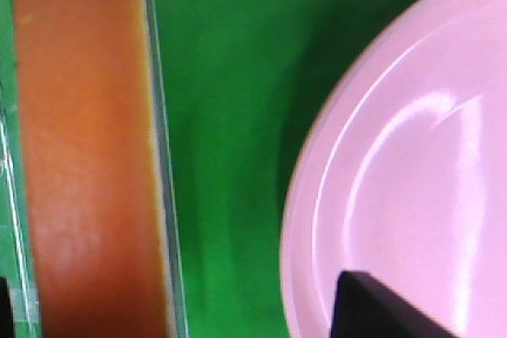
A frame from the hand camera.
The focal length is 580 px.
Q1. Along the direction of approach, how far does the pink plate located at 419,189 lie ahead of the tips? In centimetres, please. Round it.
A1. About 9 centimetres, forward only.

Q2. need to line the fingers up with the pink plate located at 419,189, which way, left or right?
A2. For the pink plate located at 419,189, it's right.

